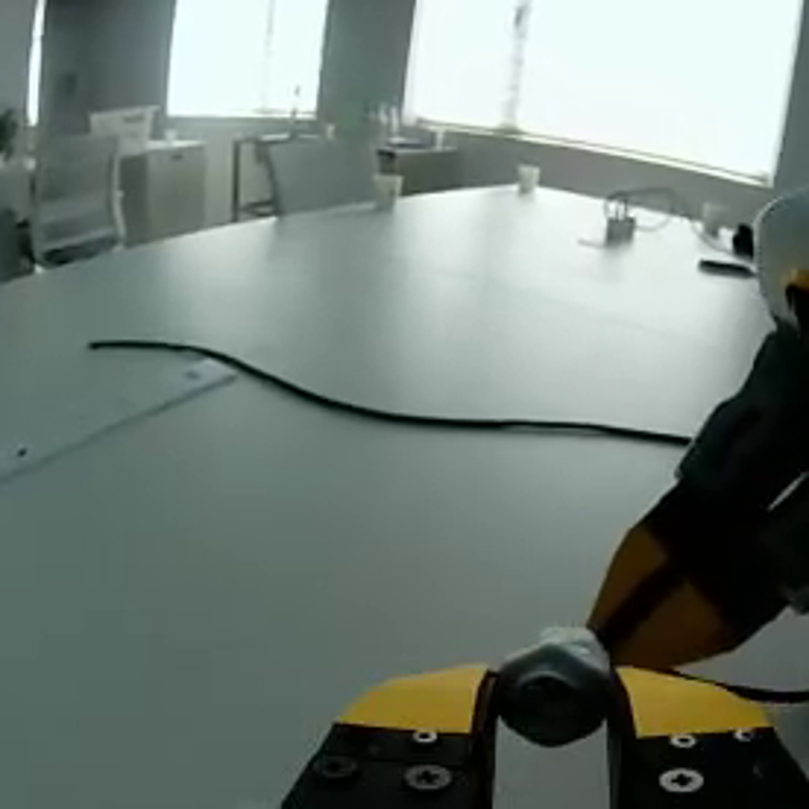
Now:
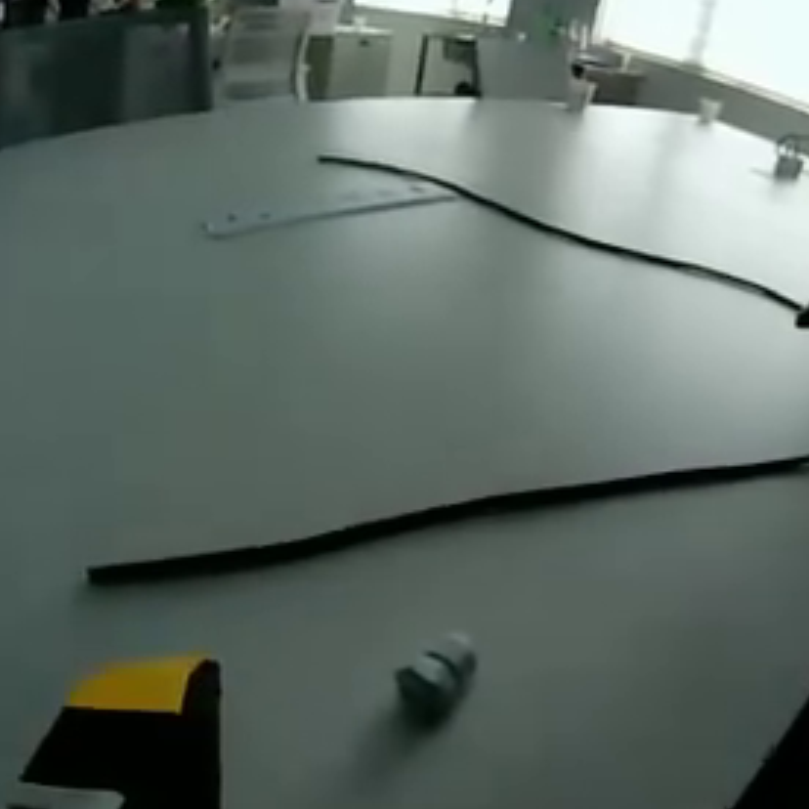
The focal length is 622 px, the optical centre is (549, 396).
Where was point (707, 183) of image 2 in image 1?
[534, 271]
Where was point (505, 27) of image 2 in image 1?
[314, 121]
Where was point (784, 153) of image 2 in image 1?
[613, 214]
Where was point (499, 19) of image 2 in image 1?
[308, 112]
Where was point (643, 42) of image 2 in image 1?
[454, 115]
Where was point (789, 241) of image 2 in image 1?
[628, 333]
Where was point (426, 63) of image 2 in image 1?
[240, 169]
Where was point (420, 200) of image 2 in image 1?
[196, 391]
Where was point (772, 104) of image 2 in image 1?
[595, 155]
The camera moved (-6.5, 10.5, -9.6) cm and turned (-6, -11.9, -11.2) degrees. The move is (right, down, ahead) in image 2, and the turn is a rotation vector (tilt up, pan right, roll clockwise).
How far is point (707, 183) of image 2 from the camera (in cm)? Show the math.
Match in image 1: (534, 271)
Lens distortion: too large to triangulate
Depth ~ 107.5 cm
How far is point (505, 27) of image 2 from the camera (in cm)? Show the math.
Match in image 1: (314, 121)
Lens distortion: too large to triangulate
Depth ~ 326.6 cm
